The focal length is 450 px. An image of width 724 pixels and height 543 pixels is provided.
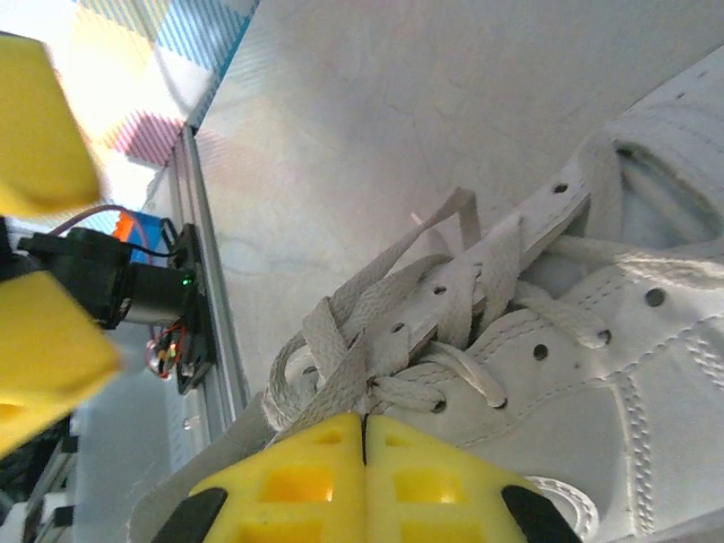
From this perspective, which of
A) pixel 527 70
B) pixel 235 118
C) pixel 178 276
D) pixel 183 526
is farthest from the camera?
pixel 235 118

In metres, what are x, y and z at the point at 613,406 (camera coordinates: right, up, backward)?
(0.057, -0.030, -0.098)

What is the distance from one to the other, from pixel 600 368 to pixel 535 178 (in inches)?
4.73

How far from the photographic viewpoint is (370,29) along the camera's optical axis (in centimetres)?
32.3

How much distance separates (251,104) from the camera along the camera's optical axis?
47.0 centimetres

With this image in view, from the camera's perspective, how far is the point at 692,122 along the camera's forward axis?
0.094 metres

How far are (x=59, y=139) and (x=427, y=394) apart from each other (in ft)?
0.290

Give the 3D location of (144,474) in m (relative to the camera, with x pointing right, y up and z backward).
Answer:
(-0.235, -0.223, -0.488)

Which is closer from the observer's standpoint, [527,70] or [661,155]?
[661,155]

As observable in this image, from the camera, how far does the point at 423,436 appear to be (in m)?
0.080

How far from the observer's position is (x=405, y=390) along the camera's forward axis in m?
0.102

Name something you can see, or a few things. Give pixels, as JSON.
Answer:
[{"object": "lace", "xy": [339, 373]}]

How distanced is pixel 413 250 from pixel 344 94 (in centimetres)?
15.6

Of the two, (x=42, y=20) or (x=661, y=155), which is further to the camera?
(x=42, y=20)

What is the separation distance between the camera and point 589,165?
0.332 ft

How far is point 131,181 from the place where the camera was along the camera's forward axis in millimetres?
707

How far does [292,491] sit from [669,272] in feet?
0.271

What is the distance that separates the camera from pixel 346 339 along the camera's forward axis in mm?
112
